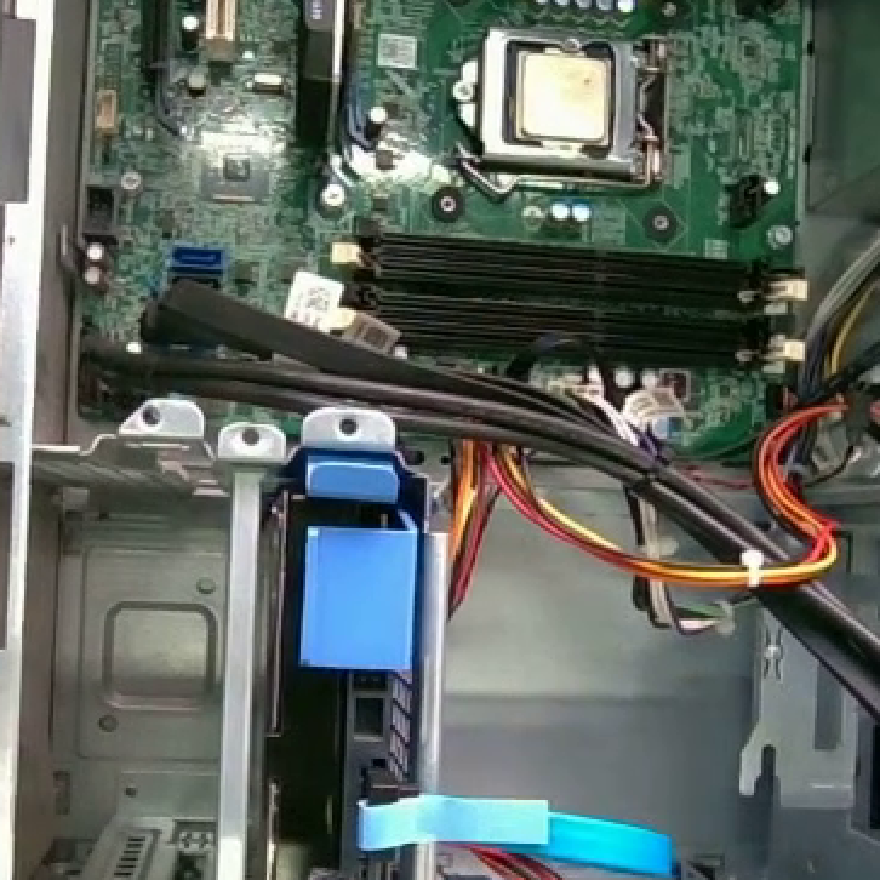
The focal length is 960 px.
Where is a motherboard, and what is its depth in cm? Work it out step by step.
Location: (505, 149)
Opposite edges: (84, 191), (796, 198)
Size in pixels = √((796 - 84)² + (198 - 191)²) = 712 px
Actual size ≈ 24.5 cm
Distance from the camera = focal length × actual size / size in pixels = 960 × 24.5 / 712 = 33.0 cm
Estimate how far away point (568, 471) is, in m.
0.340
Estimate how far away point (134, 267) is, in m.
0.313
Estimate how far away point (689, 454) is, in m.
0.332
